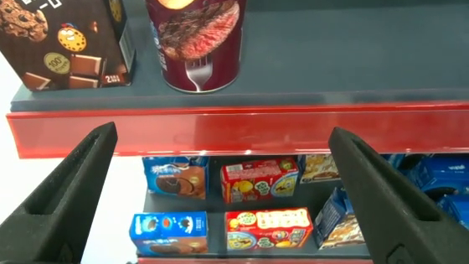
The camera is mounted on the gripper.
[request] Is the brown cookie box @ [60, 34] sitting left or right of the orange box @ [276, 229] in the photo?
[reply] Left
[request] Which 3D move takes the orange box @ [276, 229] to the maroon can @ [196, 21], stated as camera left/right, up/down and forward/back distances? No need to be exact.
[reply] Left: 0.14 m, then up: 0.22 m, then back: 0.31 m
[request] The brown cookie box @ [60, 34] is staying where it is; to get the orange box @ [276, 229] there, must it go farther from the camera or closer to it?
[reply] Closer
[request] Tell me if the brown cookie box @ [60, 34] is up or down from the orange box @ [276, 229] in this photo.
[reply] Up
